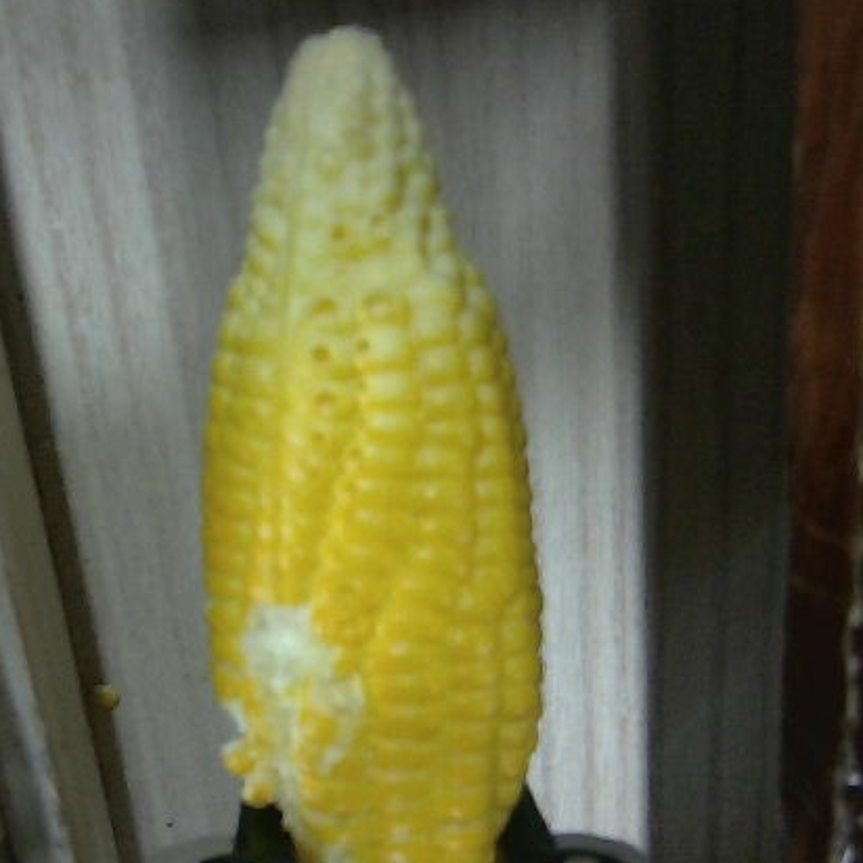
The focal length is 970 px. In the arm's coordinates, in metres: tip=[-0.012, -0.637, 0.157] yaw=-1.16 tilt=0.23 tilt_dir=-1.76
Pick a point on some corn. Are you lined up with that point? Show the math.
Corn: at (380, 566)
Spot straight below the gripper: (376, 794)
Gap right in the image ≈ -0.007 m
Gap up in the image ≈ 0.052 m
Image right, in the arm's axes = (cos(yaw), sin(yaw)) = (cos(-1.16), sin(-1.16)) = (0.399, -0.917)
Image up, in the arm's axes = (-sin(yaw), cos(yaw)) = (0.917, 0.399)
Move = gap right × image right + gap up × image up = -0.007 × (0.399, -0.917) + 0.052 × (0.917, 0.399) = (0.045, 0.027) m
Target = tip + move = (-0.012, -0.637) + (0.045, 0.027) = (0.033, -0.610) m
Length of the move = √(0.045² + 0.027²) = 0.052 m
Lined up (within 0.02 m)? 0.052 ≥ 0.02, so no
